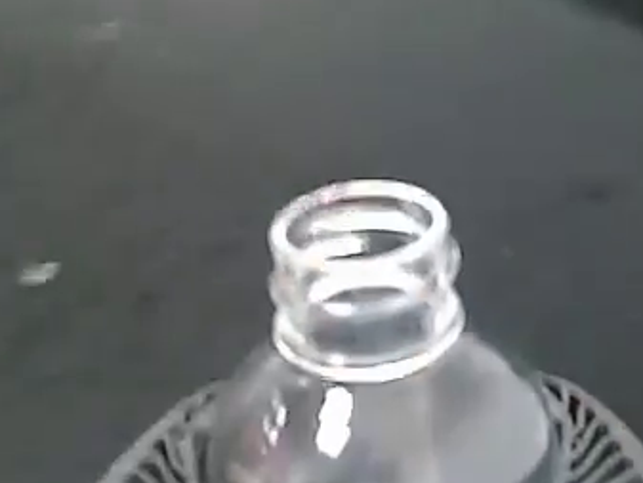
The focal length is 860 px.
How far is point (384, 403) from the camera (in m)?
0.101
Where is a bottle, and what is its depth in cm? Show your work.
Location: (386, 453)
Opposite edges: (208, 455), (558, 455)
Apparent size = 558 - 208 = 350 px
Actual size ~ 4.3 cm
Distance from the camera = focal length * actual size / apparent size = 860 * 4.3 / 350 = 10.6 cm
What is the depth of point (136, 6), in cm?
44.9
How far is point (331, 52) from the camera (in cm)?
43.9
